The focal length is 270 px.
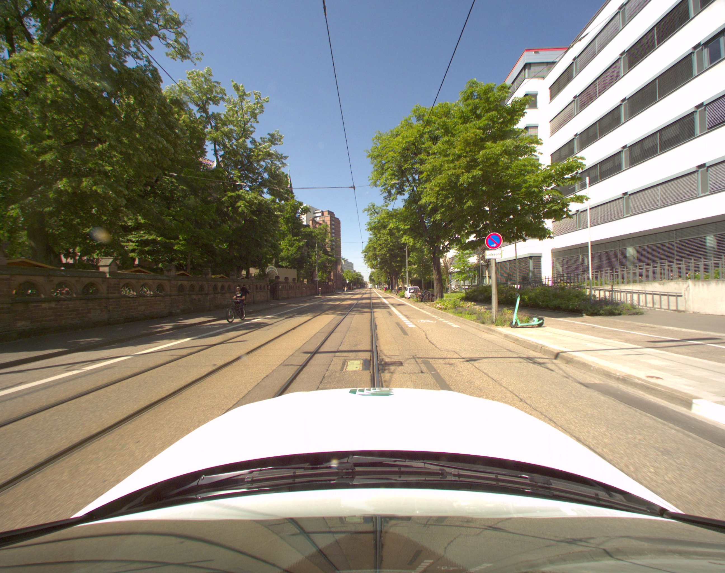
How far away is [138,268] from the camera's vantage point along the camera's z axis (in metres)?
14.6

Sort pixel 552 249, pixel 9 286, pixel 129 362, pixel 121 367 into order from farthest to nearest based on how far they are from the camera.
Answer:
pixel 552 249 → pixel 9 286 → pixel 129 362 → pixel 121 367

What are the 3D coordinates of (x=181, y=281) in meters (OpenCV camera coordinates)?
(-10.92, -0.21, 15.88)

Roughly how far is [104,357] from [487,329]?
1101 cm

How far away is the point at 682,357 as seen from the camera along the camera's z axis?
5081 millimetres

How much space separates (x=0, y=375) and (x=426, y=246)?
746 inches

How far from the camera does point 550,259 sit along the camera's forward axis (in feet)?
84.2

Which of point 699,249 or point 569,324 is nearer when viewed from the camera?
point 569,324

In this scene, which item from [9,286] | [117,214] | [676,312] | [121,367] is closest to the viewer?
[121,367]

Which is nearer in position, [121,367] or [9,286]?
[121,367]

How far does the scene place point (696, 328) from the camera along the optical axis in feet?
24.6

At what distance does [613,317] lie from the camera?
10276 mm

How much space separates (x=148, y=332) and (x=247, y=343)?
5.48 metres

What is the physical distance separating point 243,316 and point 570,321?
1461 centimetres

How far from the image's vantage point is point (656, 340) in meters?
6.55

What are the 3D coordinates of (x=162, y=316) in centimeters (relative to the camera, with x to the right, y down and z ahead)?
(-1075, 164, 1423)

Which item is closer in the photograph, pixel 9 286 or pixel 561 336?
pixel 561 336

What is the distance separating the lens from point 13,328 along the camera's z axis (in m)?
8.20

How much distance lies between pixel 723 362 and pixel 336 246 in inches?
2371

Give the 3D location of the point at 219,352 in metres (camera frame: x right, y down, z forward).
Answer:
(-3.69, 1.64, 6.73)

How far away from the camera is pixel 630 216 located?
17652 millimetres

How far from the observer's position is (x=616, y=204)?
18.7 metres

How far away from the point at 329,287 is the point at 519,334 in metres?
66.7
